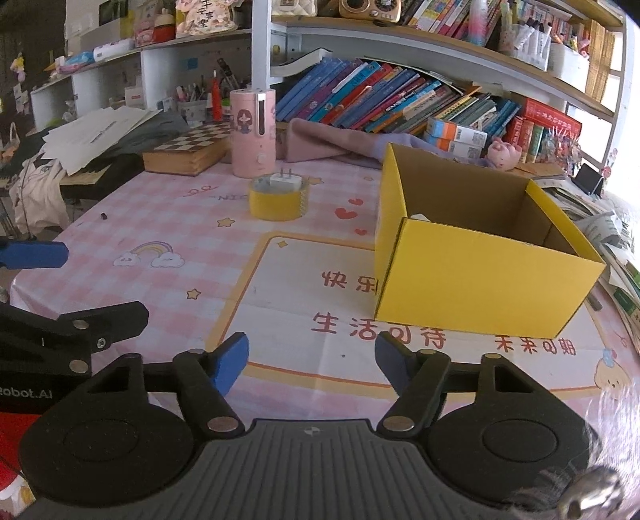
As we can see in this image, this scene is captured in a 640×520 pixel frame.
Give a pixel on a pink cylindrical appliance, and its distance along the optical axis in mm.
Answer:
[253, 134], 480 mm

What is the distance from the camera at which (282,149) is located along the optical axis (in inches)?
24.07

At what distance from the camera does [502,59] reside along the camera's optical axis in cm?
43.8

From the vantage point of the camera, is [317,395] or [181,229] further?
[181,229]

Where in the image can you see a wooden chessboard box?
(188, 150)

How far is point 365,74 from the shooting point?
2.019 feet

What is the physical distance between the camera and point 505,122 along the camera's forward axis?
1.926ft

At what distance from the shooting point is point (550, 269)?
210mm

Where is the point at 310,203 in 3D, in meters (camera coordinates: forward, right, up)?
(0.469, 0.002, 0.101)

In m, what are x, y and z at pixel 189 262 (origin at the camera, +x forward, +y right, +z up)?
(0.344, -0.145, 0.005)

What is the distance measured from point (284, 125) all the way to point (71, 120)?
922 mm

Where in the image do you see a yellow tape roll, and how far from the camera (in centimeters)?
(277, 204), 40.6 centimeters

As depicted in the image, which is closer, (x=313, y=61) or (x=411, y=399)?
(x=411, y=399)

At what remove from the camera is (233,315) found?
28.6 cm

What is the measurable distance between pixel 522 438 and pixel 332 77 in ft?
2.570

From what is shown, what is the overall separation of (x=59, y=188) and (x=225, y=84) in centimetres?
58.1

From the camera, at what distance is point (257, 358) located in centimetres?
25.0

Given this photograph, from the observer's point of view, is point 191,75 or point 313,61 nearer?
point 313,61

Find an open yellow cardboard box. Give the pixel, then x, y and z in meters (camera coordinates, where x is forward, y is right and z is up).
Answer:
(476, 288), at (0.240, 0.151, -0.020)

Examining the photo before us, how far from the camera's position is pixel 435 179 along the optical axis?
39.0 centimetres

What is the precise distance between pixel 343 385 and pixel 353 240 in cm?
21.1

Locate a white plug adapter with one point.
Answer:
(285,182)
